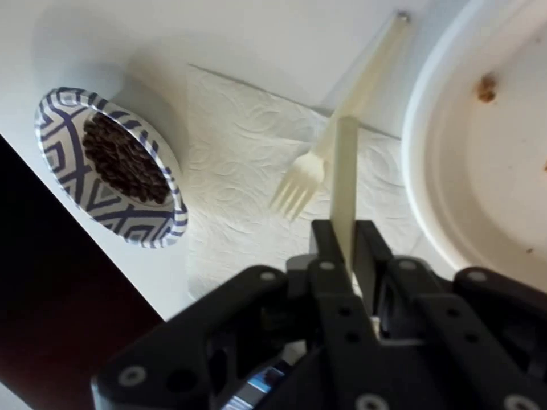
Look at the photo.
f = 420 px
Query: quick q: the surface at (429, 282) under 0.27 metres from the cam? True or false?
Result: True.
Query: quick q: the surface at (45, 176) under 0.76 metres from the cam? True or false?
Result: True.
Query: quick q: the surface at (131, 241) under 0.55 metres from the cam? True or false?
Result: True.
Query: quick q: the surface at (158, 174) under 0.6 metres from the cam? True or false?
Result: True.
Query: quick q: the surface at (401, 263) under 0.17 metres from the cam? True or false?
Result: True.
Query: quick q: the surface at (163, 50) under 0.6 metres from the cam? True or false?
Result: True.
